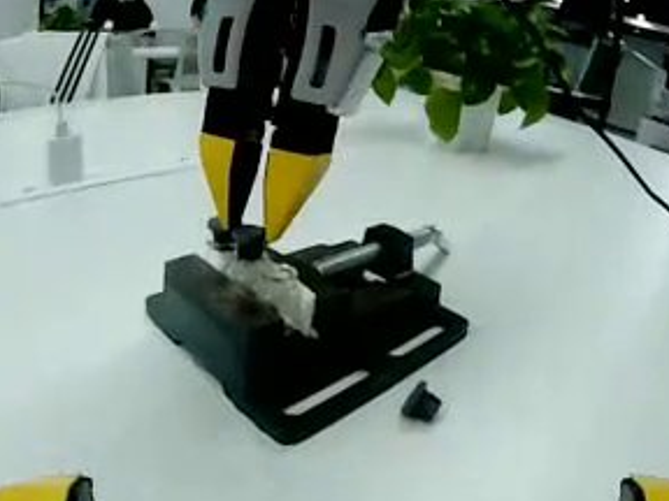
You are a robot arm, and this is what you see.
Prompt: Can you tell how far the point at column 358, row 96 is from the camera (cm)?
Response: Roughly 19.6 centimeters.

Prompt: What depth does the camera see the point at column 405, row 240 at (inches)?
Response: About 12.0 inches.

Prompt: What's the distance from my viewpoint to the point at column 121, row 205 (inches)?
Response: The point at column 121, row 205 sits about 17.3 inches away.

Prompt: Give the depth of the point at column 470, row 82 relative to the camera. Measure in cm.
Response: It's about 73.9 centimeters away.

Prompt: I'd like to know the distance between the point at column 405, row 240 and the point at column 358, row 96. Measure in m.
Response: I'd say 0.127 meters.

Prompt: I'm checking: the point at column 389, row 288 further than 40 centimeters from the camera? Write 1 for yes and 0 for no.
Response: 0

